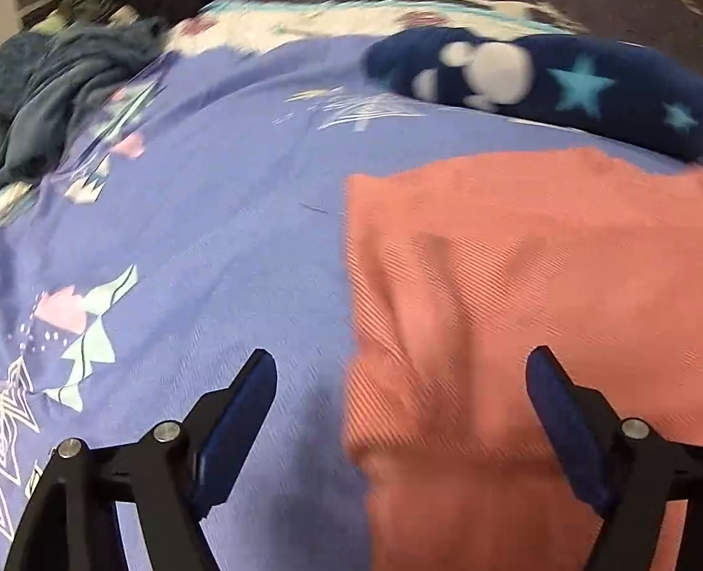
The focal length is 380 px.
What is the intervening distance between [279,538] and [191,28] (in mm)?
957

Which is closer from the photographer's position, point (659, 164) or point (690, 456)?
point (690, 456)

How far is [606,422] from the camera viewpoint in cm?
7.0

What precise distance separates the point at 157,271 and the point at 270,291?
0.399 feet

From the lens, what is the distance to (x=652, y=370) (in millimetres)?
123

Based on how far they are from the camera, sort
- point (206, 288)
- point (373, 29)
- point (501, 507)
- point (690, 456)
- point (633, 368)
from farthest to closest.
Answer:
point (373, 29) → point (206, 288) → point (633, 368) → point (501, 507) → point (690, 456)

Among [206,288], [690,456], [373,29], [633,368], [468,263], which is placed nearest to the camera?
[690,456]

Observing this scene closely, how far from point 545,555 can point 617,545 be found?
0.069 metres

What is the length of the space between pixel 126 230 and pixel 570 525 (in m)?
0.431

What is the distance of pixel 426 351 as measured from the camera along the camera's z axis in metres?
0.141

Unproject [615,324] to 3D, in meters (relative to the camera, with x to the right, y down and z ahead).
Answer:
(0.115, 0.020, 0.140)

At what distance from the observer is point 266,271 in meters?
0.199

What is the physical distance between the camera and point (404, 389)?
12.8 cm

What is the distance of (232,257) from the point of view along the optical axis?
0.217 metres

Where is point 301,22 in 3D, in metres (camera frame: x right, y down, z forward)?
(-0.117, -0.515, 0.625)

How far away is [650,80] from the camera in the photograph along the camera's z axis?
0.687ft

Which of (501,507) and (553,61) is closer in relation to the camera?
(501,507)

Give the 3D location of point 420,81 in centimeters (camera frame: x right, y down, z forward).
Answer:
(6.5, -20.7, 34.3)

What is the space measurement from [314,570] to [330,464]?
0.040 metres

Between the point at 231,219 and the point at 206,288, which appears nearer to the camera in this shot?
the point at 206,288

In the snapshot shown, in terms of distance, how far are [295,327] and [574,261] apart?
13.6 centimetres

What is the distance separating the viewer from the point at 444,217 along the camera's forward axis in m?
0.186

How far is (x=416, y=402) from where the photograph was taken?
125mm
